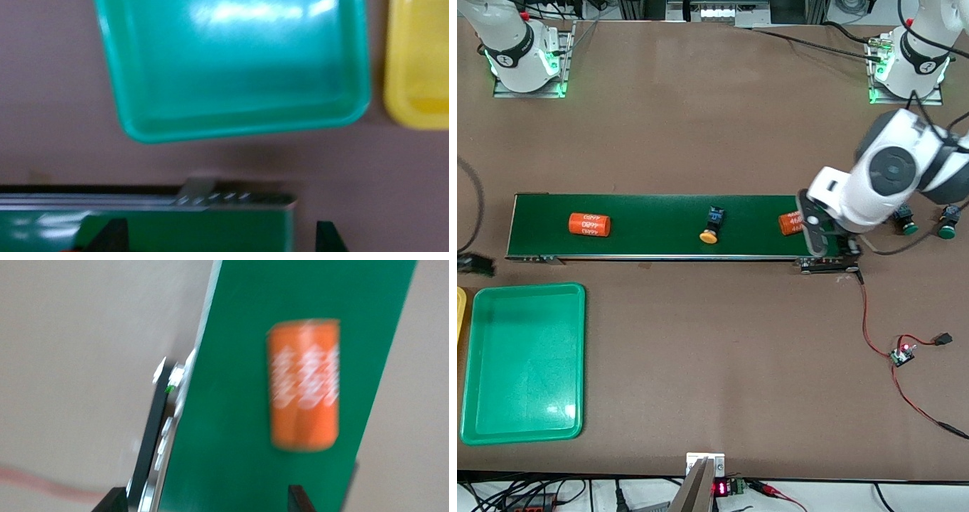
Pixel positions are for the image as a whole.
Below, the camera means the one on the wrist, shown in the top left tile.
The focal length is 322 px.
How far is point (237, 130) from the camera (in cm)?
32.3
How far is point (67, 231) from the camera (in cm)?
31.6
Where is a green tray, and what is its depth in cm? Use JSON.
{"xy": [235, 19], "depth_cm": 32.2}
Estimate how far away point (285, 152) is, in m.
0.35
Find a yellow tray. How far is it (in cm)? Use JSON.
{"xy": [443, 93], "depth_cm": 31.7}
